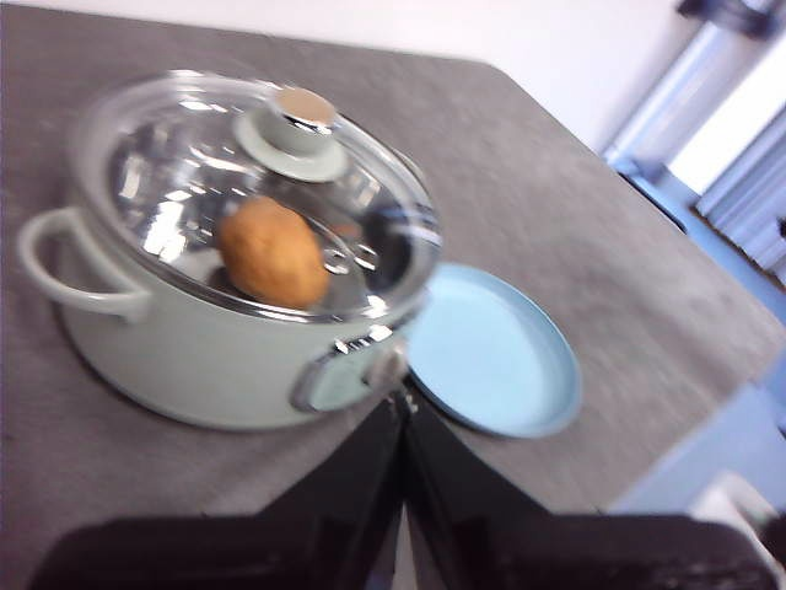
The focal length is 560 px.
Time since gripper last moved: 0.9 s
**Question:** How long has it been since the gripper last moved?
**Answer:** It has been 0.9 seconds since the gripper last moved.

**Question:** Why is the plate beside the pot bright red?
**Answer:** The plate beside the pot is light blue, not red.

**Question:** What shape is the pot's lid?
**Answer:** The lid is round.

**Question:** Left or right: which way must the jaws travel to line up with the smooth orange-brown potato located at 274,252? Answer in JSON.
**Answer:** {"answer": "left"}

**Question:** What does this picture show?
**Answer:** A pale pot with a clear lid and a rounded orange-brown item visible at it sits on a dark grey surface next to a plate, with a dark gripper in the foreground.

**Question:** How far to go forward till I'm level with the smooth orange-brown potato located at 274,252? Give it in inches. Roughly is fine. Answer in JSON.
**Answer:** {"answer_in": 10}

